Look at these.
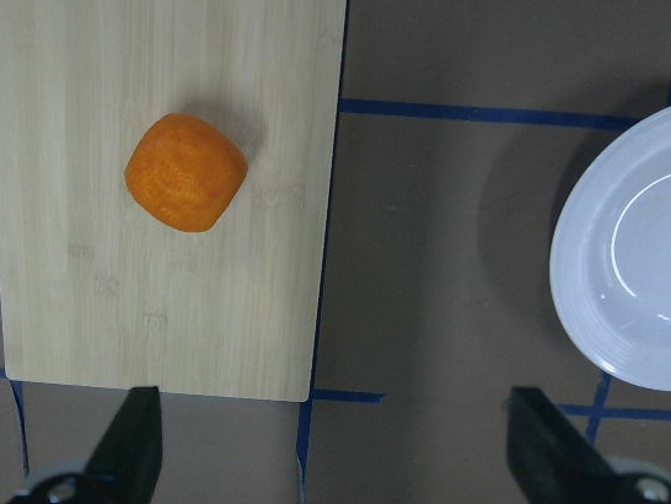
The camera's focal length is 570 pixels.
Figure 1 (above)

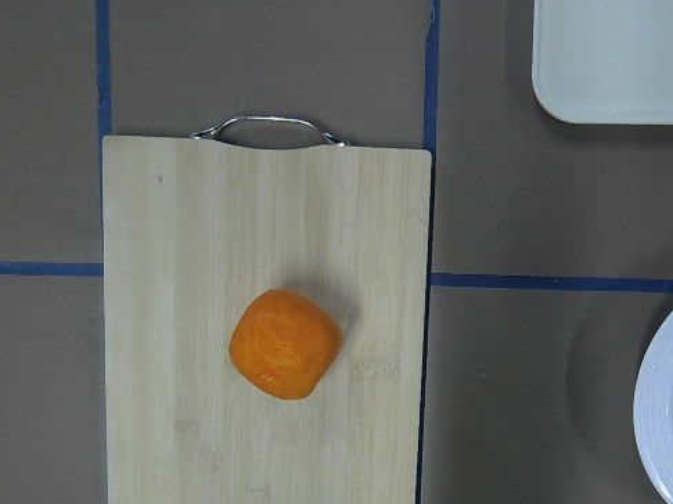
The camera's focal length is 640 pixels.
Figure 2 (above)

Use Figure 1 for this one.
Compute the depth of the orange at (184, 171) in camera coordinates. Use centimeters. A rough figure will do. approximately 31cm
